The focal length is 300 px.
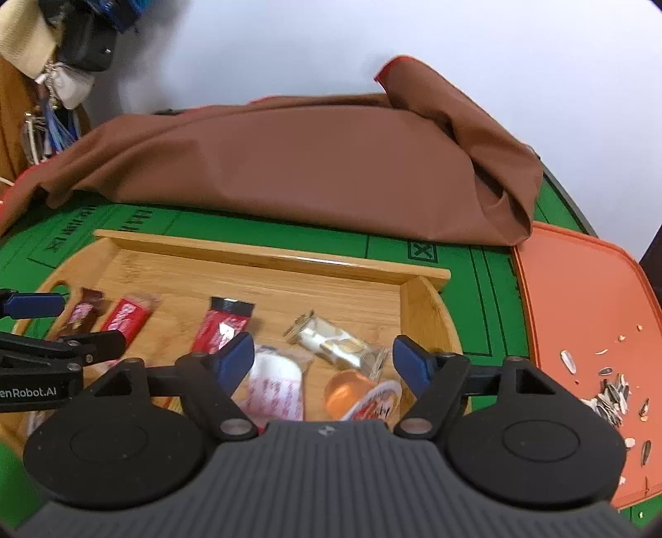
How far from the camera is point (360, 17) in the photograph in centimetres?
56.8

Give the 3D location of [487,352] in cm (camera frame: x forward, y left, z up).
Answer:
(22.7, -13.5, -7.5)

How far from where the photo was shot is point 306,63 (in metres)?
0.675

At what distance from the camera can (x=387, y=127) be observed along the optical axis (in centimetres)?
38.4

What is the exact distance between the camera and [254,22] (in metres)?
0.608

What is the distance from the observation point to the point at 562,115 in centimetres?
59.0

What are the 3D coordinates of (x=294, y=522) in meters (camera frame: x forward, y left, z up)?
(0.033, 0.005, -0.038)

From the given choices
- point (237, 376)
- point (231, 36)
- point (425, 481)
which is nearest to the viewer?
point (425, 481)

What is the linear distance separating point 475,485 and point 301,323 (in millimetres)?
186

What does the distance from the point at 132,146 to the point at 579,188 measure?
1123 millimetres

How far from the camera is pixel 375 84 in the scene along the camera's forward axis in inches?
26.81

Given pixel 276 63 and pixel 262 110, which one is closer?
pixel 262 110

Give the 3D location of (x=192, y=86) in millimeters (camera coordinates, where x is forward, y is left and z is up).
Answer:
(755, 405, 531)

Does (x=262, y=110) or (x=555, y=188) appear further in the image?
(x=555, y=188)

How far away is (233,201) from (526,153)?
1.283ft

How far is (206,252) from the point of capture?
27.1cm

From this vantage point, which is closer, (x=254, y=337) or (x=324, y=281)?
(x=254, y=337)

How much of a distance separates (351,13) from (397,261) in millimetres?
656

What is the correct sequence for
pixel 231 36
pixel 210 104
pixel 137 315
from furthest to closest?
pixel 210 104 → pixel 231 36 → pixel 137 315

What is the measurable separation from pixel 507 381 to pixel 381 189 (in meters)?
0.283

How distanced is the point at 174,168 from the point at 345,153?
0.686ft

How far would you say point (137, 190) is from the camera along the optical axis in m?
0.348

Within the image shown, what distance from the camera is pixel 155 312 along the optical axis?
23.1cm
